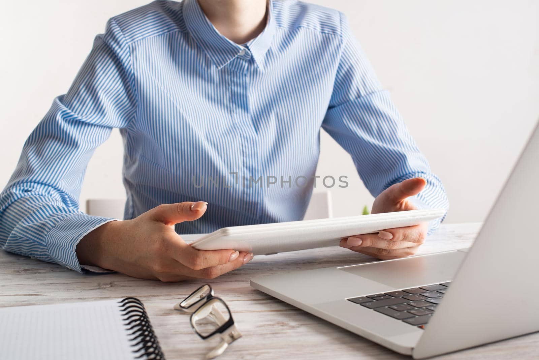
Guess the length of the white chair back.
45.2 cm, roughly.
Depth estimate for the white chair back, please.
Its depth is about 131.8 cm.
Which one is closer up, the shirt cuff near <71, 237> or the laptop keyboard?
The laptop keyboard is closer.
